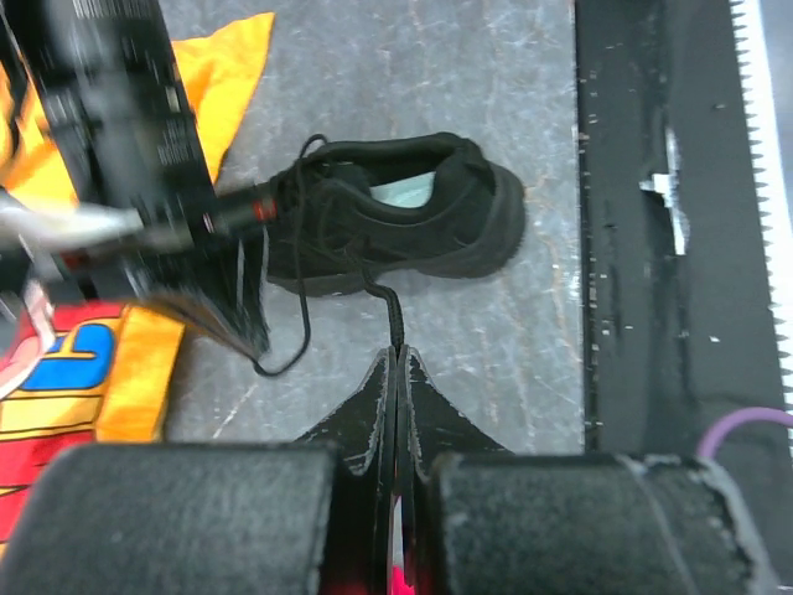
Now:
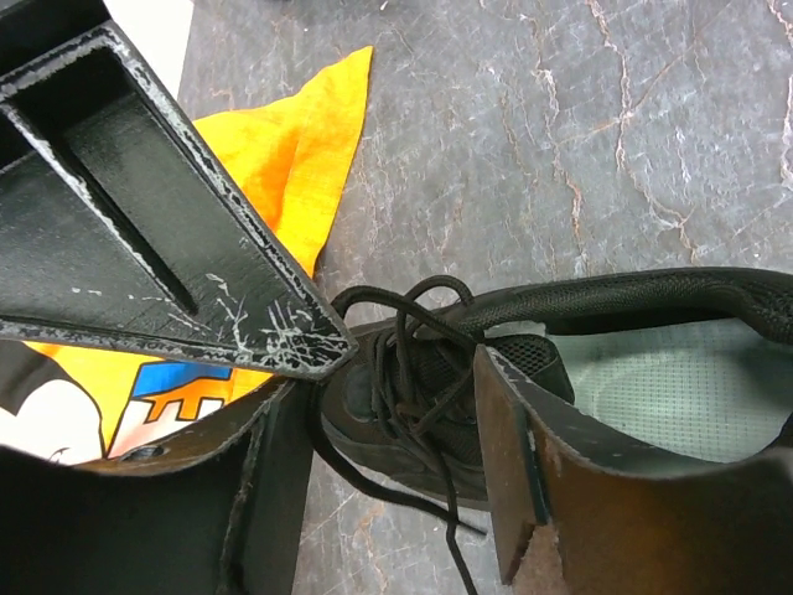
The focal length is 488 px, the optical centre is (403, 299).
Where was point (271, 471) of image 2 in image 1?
on the gripper
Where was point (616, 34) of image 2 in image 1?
[424, 37]
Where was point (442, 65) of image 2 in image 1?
[323, 35]
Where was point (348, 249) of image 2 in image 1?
[247, 151]
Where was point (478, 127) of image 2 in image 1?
[343, 79]
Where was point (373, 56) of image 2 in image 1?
[274, 20]
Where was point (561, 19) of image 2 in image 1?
[397, 22]
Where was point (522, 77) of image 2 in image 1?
[372, 52]
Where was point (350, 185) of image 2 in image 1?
[251, 108]
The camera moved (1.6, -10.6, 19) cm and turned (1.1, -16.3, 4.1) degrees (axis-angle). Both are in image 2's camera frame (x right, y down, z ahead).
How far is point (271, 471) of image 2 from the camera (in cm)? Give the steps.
Same point in image 1: it moves with the camera, so can't triangulate
Depth by eye ~ 8.9 cm
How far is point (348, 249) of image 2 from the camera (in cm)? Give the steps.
Same point in image 1: (247, 151)
Lens distortion: small
Corrected for the turn = (247, 151) rotated by (-1.1, 16.3, -4.1) degrees = (382, 174)
Shift in y = 174 - 249 = -75 px
Pixels from centre = 174 - 299 = -125 px
Depth = (focal length * move down - pixels from centre * move ahead) / shift = (488 * (-10.6) - (-125) * 19) / (-75) = (-5172.8 - (-2375)) / (-75) = -2797.8 / (-75) = 37.3 cm
